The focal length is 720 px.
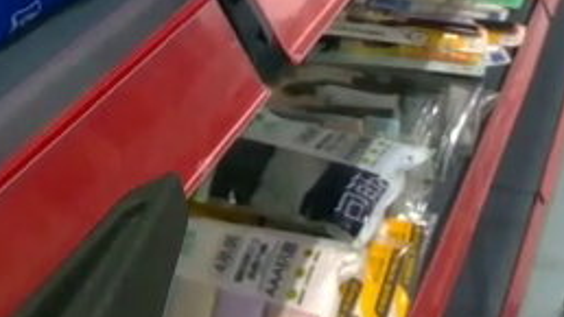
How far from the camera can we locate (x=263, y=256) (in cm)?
61.5

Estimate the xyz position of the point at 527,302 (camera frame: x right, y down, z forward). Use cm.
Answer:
(43.1, 25.3, 121.5)

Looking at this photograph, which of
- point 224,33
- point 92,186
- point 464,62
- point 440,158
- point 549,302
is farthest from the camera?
point 549,302

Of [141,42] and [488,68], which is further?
[488,68]

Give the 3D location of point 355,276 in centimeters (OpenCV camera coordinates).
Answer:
(6.2, 10.0, 60.6)

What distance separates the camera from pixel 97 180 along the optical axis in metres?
0.191

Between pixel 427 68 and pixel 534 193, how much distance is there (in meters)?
0.464

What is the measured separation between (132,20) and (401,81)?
0.691 meters

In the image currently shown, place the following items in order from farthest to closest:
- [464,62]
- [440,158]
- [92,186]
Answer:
[464,62]
[440,158]
[92,186]

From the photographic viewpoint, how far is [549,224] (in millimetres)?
1341

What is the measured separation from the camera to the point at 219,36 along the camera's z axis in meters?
0.233

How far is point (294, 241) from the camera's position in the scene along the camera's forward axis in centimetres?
61.8

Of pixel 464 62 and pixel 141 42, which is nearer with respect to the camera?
pixel 141 42

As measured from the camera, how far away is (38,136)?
0.598ft

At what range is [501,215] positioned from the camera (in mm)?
1226

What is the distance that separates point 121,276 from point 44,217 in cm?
8.3

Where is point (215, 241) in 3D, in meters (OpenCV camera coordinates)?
(-0.055, 0.073, 0.644)

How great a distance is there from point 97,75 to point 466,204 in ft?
2.021

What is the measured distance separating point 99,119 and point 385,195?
46.1cm

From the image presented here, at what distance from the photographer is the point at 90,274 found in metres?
0.103

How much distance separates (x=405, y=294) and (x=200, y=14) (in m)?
0.460

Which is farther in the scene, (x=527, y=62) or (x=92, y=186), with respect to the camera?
(x=527, y=62)

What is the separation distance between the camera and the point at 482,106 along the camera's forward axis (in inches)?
33.75
